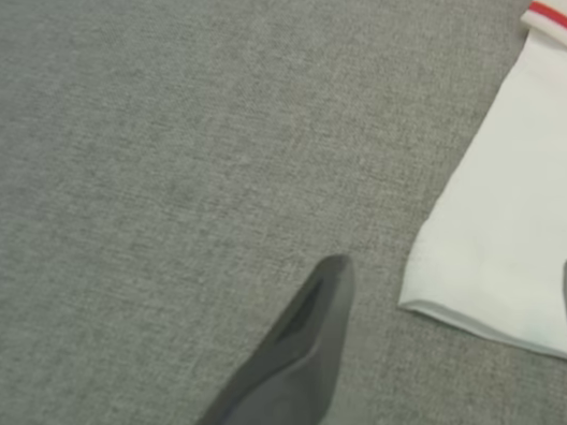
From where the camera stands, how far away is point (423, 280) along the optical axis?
0.122 meters

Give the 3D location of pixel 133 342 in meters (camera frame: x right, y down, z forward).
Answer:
(-0.032, 0.029, 0.130)

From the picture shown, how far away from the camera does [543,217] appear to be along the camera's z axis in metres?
0.126

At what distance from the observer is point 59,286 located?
14.1cm

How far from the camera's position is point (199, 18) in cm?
19.9

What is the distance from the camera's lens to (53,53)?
0.196 m

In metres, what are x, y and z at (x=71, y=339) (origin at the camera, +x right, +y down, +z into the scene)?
(-0.046, 0.029, 0.133)

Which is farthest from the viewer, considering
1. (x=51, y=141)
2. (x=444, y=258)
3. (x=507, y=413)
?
(x=51, y=141)

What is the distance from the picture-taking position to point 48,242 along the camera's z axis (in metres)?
0.149

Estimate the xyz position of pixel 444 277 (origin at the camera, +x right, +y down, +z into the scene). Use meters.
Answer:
(0.038, 0.015, 0.121)

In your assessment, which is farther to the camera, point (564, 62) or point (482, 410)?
point (564, 62)

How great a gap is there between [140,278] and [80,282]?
0.045 feet

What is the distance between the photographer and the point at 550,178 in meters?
0.132

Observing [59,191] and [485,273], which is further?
[59,191]

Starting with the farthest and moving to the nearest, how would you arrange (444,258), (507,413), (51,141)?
(51,141), (444,258), (507,413)

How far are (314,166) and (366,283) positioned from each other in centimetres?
4.0

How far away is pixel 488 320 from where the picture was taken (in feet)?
0.373

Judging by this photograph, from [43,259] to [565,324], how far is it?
12.6cm

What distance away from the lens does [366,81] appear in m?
0.169

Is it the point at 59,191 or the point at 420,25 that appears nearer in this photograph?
the point at 59,191

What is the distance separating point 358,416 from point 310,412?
32 mm

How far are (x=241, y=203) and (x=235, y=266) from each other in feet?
0.062

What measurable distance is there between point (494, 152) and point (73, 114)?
0.401 feet
